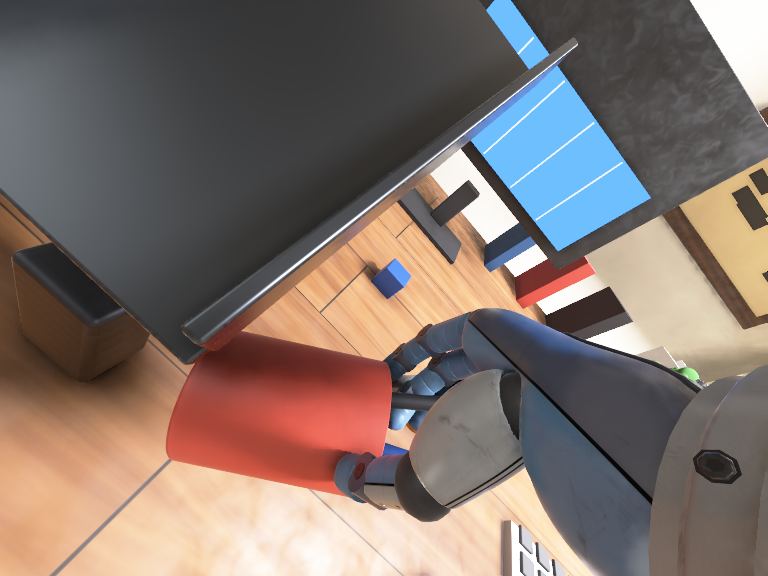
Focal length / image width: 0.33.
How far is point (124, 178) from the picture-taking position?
0.109 meters

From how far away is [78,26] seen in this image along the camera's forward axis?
0.376 ft

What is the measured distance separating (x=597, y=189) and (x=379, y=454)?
34.71 inches

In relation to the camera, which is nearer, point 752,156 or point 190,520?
point 190,520

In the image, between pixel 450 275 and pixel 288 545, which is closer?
pixel 288 545

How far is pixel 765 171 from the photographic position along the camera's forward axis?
151.2 centimetres

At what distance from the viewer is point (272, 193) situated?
0.435ft

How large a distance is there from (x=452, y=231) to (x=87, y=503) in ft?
3.436

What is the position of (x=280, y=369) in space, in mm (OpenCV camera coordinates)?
(-48, 38, 132)

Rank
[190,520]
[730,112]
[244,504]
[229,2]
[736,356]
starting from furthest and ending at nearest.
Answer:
[736,356] > [730,112] > [244,504] > [190,520] > [229,2]

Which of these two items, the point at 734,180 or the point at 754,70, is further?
the point at 734,180

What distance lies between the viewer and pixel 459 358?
13.9cm

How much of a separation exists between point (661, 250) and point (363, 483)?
101.68 inches

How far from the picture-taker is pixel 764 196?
155.6cm

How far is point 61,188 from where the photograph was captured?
100 millimetres

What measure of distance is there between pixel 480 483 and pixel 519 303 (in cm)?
121.0

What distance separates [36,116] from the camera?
0.102m

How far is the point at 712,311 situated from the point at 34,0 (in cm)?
300.9

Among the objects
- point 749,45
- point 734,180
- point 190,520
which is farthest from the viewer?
point 734,180

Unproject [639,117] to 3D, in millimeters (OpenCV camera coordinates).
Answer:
(593, -396, 656)

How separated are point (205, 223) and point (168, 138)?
0.040 metres

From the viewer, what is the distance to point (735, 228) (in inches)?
65.22

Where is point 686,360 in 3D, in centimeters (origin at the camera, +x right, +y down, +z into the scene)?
(228.0, 54.6, 213.1)
